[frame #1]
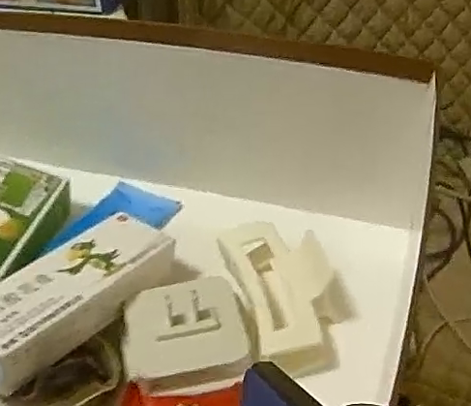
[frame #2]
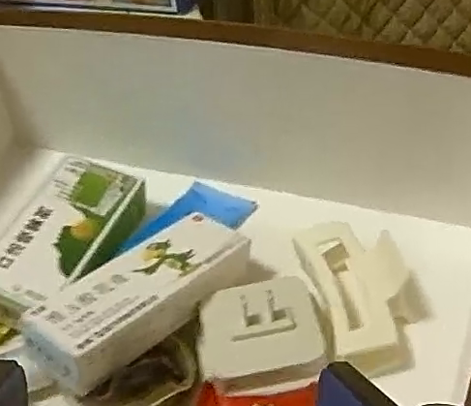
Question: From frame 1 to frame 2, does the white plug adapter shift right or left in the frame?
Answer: right

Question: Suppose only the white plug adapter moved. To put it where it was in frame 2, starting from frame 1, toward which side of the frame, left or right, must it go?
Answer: right

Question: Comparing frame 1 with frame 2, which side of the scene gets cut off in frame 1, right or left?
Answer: left

